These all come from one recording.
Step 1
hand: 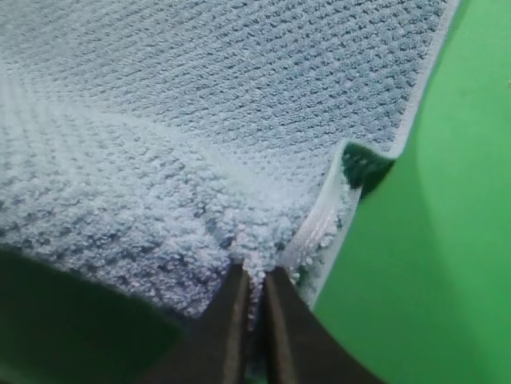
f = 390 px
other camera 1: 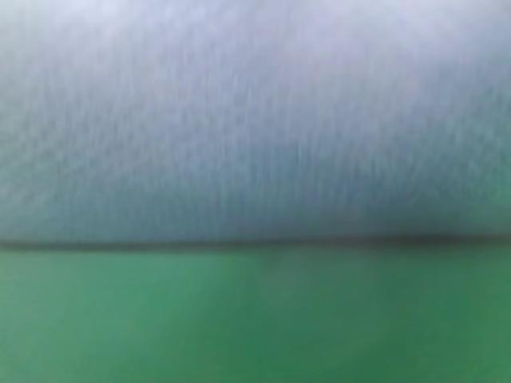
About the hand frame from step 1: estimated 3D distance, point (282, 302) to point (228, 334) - 1.8 cm
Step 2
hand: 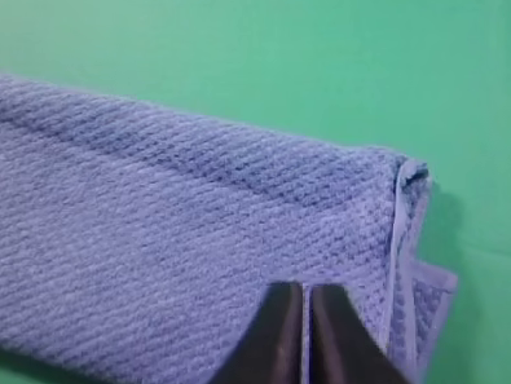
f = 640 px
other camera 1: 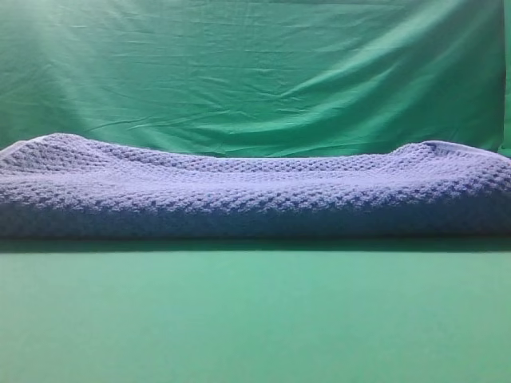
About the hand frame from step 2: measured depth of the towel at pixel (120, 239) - 46.3 cm
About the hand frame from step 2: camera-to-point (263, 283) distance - 43.0 cm
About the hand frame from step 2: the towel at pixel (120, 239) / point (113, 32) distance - 18.9 cm
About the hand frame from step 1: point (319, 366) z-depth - 6.9 cm
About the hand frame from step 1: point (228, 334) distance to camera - 8.0 cm
